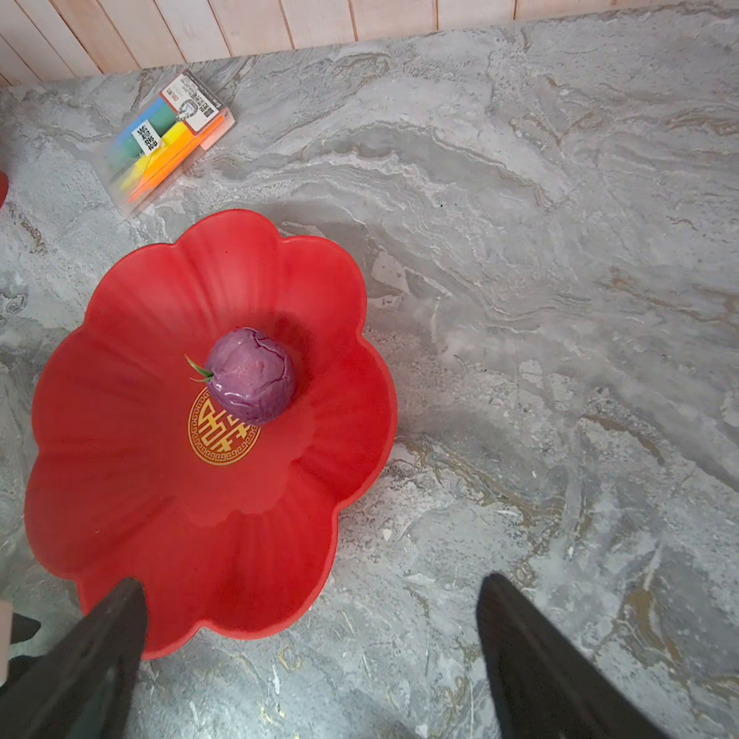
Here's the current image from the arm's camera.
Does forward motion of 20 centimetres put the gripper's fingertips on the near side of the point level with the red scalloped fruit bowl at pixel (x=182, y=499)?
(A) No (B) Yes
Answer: A
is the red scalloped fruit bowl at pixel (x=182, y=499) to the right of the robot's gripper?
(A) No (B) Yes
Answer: A
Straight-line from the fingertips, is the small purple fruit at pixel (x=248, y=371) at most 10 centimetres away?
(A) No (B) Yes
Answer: A
